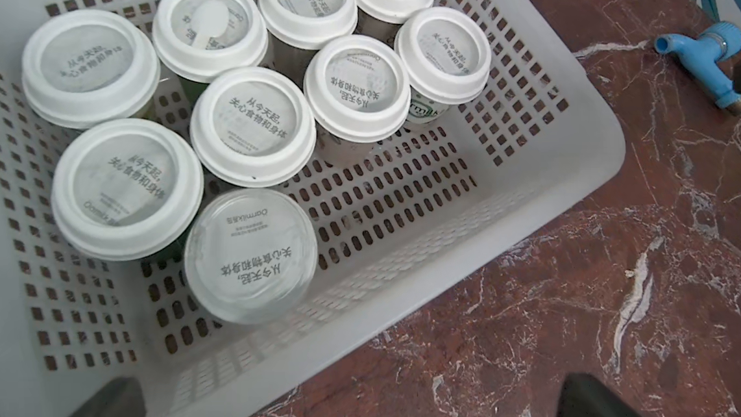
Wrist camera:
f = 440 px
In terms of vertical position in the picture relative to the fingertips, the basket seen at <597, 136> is further up.
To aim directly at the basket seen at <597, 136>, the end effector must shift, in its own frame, down.
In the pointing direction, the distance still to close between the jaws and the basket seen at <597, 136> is 19.3 centimetres.
